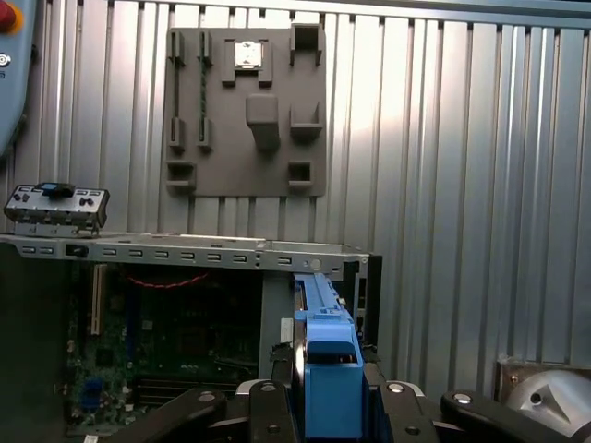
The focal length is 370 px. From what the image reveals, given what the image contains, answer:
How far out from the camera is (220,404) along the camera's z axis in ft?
0.33

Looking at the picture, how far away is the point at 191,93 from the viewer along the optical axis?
1.537 ft

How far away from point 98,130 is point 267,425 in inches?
19.30

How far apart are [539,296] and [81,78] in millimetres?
675

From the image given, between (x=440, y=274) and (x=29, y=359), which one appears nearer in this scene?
(x=29, y=359)

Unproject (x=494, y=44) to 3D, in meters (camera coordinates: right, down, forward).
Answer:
(0.267, -0.244, 0.485)

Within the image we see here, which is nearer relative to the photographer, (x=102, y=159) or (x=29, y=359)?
(x=29, y=359)

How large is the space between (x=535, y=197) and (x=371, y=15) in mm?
328

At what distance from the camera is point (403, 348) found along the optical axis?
0.48m

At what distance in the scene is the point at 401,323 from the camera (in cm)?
48.5

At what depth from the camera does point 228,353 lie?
0.46 m

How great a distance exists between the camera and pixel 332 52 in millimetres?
481

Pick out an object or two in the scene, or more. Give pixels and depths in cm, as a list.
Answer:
- plate (239, 174): 47.3 cm

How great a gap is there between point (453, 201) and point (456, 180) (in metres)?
0.03

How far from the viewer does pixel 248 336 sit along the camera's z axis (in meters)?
0.46

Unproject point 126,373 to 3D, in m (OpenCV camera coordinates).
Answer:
(-0.214, 0.187, 0.460)

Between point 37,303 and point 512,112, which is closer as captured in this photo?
point 37,303

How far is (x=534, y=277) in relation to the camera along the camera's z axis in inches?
19.18
